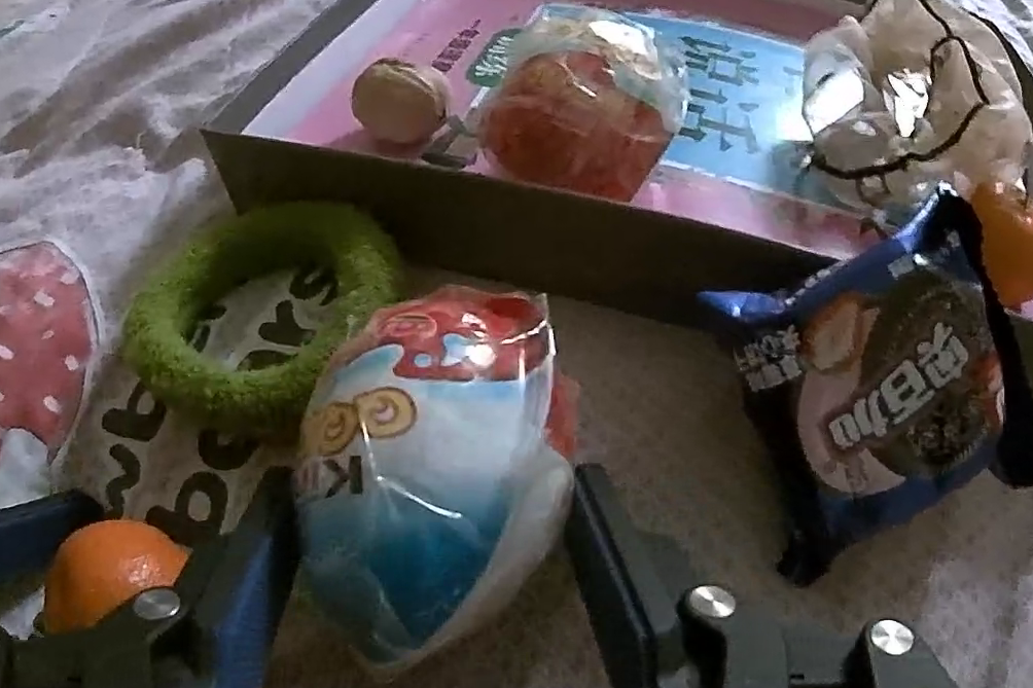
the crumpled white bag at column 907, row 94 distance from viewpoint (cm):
16
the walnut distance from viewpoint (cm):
19
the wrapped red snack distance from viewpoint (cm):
15
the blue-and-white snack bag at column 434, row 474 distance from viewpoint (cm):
9
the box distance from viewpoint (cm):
17
